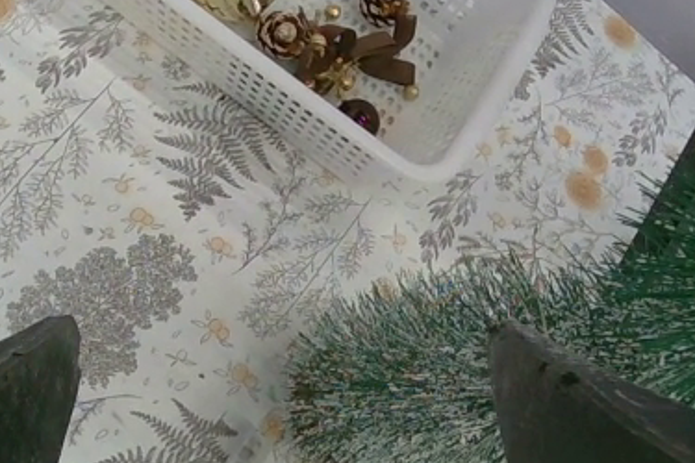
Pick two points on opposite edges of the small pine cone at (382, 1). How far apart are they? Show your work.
Physical span ≈ 3.9 cm
Endpoints: (360, 1), (406, 1)
Apparent span = 406 - 360 = 46 px
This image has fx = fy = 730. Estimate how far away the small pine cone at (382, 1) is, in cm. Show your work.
Depth = focal length · physical span / apparent span = 730 · 3.9 / 46 = 61.9 cm
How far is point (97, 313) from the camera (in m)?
0.48
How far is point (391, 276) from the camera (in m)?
0.56
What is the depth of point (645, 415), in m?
0.09
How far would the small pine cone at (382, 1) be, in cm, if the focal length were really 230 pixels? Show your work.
Depth = focal length · physical span / apparent span = 230 · 3.9 / 46 = 19.5 cm
